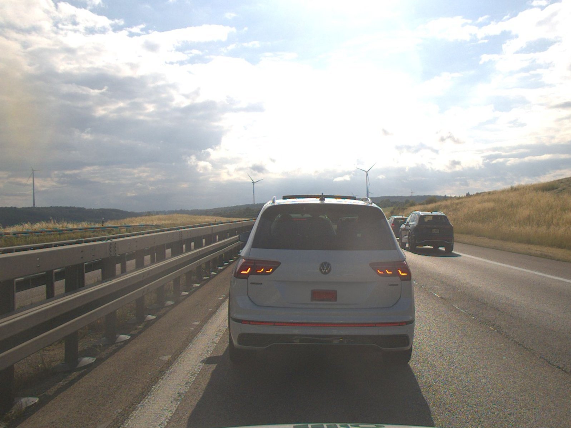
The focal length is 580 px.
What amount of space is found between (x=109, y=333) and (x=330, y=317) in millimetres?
4090

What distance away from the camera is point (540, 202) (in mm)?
54437

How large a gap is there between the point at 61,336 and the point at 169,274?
421 centimetres

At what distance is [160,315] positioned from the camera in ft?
30.6

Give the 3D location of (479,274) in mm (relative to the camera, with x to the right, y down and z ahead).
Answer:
(4976, 1490, 14604)

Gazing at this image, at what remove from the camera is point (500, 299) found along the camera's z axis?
10.3 meters

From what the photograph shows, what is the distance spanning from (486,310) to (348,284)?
486 cm

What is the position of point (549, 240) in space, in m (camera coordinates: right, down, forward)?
(13.54, 1.30, 29.05)

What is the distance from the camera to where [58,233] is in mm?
38360

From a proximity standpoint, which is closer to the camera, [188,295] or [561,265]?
[188,295]

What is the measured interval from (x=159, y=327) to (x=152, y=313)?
176 cm

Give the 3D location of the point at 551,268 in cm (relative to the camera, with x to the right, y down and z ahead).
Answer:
(787, 155, 1675)

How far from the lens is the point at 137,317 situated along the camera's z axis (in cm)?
889

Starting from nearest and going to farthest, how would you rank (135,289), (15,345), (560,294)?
(15,345) → (135,289) → (560,294)

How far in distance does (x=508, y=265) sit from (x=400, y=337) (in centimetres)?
1413

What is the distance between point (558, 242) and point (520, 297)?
19749mm

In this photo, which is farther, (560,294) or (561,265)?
(561,265)

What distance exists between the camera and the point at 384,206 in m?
5.52

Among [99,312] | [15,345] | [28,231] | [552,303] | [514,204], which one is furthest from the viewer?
[514,204]

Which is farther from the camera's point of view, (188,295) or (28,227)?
(28,227)

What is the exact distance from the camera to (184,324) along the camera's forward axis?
8.00 meters

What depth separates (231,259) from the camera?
20.4m

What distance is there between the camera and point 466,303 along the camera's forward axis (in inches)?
395
